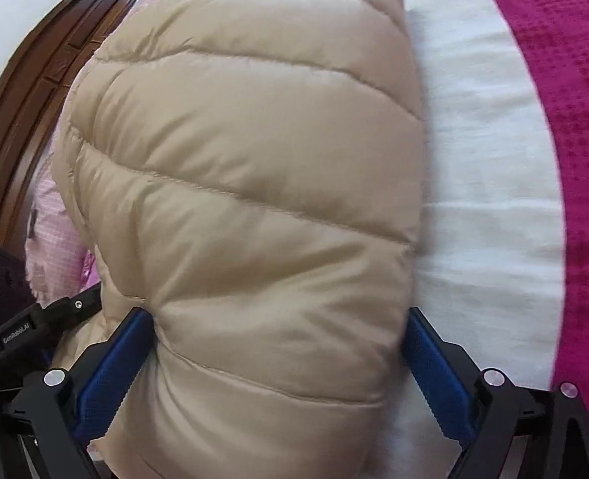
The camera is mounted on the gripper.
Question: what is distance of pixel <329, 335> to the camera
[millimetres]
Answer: I'd say 82 mm.

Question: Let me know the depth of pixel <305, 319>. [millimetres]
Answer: That's 81 mm.

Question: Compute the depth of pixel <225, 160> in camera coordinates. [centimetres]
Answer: Its depth is about 8.5 cm.

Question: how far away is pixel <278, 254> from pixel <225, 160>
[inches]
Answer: About 1.2 in.

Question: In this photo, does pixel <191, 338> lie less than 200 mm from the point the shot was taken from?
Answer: yes

